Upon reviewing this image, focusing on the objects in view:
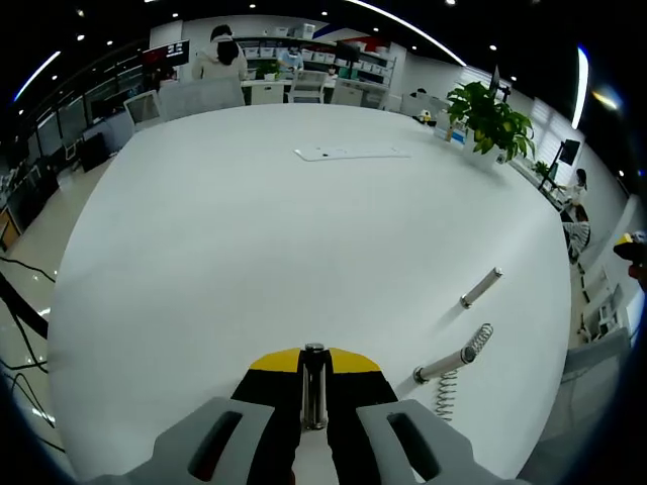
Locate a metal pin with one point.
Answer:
[314,388]

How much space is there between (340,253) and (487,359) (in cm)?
20.1

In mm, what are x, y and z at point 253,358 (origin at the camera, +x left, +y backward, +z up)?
(48, -139, -79)

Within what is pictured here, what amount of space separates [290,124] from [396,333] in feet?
1.857

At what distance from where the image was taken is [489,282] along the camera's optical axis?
15.8cm

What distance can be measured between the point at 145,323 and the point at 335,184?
0.301 metres

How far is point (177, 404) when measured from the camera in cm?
10.0

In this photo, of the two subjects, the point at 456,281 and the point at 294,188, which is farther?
the point at 294,188

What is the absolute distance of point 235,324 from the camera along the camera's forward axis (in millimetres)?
154

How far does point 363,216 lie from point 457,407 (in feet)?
0.791

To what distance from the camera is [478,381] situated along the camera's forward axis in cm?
13.3

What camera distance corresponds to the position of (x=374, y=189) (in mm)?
318

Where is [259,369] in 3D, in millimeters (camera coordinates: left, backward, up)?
(25, -79, -50)

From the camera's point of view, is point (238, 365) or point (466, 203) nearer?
point (238, 365)

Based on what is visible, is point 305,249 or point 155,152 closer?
point 305,249

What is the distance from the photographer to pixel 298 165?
0.341 metres

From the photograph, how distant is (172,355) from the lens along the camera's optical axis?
125mm

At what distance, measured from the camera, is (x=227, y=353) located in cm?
13.8
